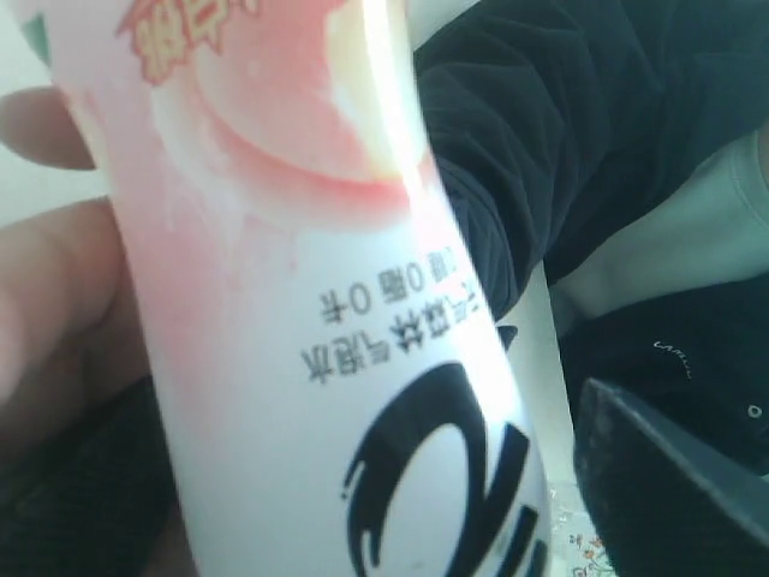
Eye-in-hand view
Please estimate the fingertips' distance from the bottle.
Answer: About 0.044 m.
